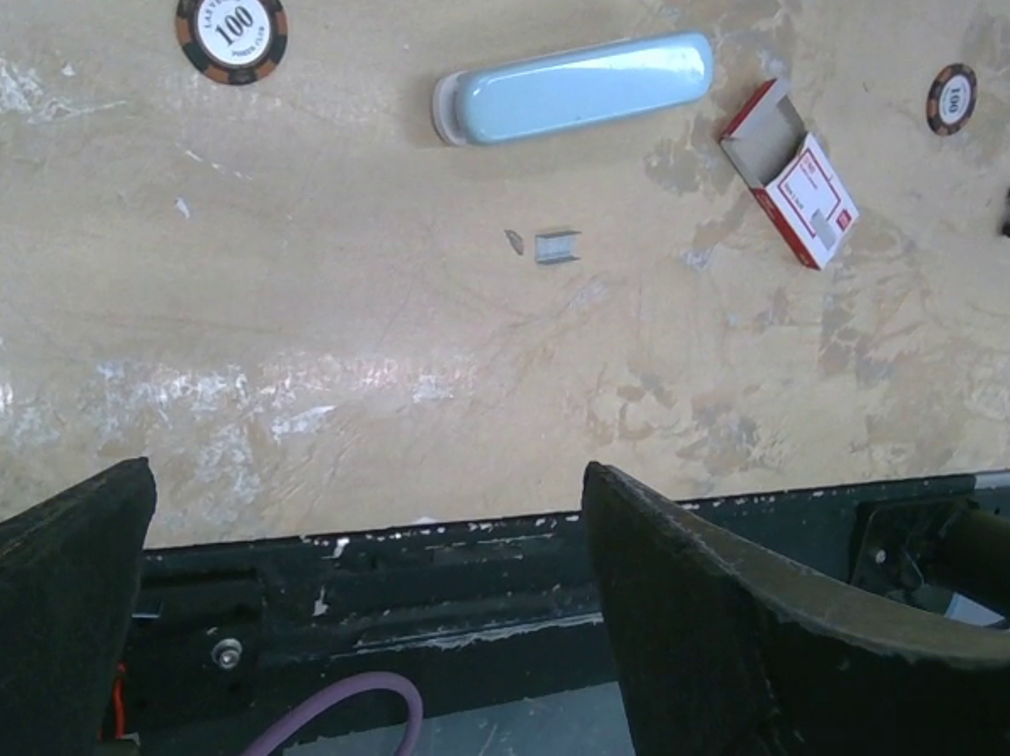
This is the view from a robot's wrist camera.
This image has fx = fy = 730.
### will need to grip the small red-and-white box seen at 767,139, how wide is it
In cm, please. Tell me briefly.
The real width of the small red-and-white box seen at 767,139 is roughly 4.5 cm.

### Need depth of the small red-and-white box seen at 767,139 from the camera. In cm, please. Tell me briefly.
In camera coordinates, the small red-and-white box seen at 767,139 has a depth of 37.0 cm.

